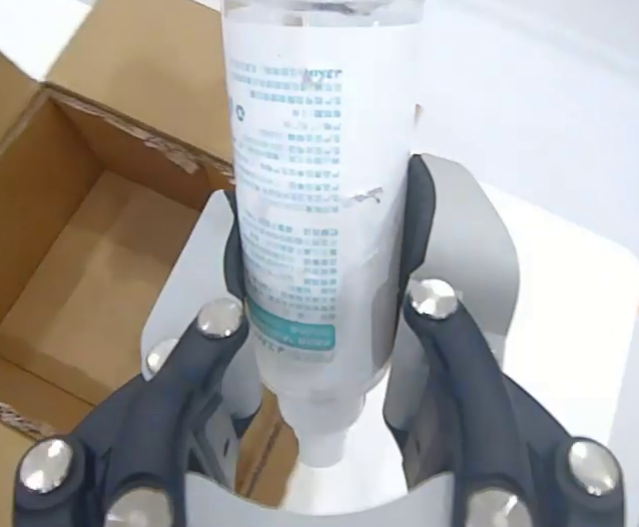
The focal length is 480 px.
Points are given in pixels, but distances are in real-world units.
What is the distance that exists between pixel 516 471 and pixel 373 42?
6.8 centimetres

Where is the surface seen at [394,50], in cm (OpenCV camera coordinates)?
(1.3, -3.7, 8.3)

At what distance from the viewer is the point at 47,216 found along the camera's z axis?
490 millimetres

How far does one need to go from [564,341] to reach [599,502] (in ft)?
1.713

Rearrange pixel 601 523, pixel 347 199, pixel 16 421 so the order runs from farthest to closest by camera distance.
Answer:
pixel 16 421, pixel 347 199, pixel 601 523

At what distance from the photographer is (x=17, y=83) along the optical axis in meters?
0.380

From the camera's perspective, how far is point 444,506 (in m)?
0.065

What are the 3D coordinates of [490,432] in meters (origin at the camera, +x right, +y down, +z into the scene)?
(0.024, 0.024, 0.071)

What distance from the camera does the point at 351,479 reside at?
498 mm

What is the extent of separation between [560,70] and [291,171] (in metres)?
1.569

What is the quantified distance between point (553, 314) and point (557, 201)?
82.6 cm

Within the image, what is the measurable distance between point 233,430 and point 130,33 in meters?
0.402

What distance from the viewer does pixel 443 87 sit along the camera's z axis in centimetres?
131.3

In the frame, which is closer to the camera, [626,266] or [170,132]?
[170,132]

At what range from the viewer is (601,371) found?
531 millimetres

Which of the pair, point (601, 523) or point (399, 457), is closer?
point (601, 523)

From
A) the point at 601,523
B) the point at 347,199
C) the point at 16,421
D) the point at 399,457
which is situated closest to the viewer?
the point at 601,523

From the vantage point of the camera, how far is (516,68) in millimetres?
1353

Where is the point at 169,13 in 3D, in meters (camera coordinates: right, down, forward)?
(-0.133, -0.209, 0.397)

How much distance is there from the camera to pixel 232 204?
12.0cm

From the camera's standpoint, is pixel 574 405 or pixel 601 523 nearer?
pixel 601 523

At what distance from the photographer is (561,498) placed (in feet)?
0.233

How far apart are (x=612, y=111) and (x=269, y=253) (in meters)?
1.583
